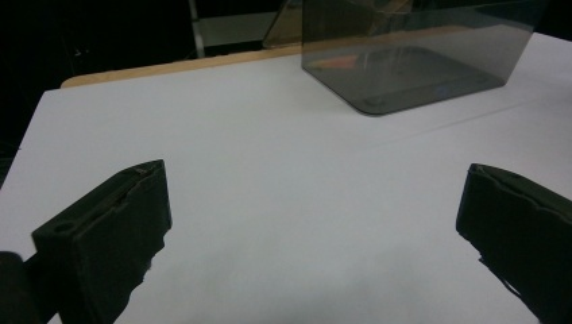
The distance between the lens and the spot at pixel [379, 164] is 245 millimeters.
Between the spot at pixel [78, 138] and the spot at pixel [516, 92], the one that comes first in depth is the spot at pixel [78, 138].
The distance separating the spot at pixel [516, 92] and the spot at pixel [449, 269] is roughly 298 millimeters.
